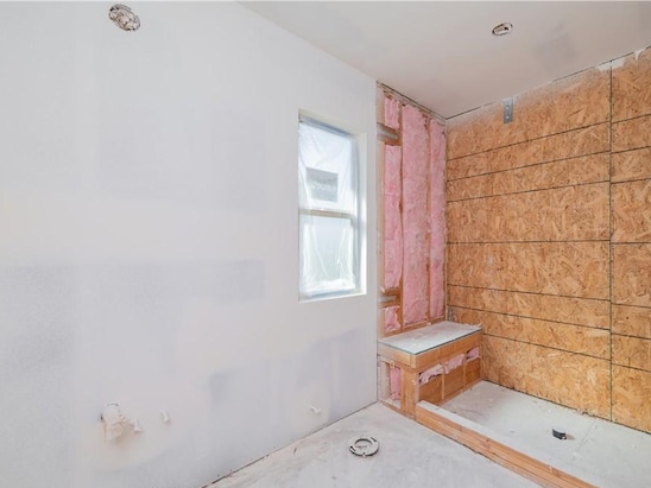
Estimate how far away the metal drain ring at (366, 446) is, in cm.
197.4
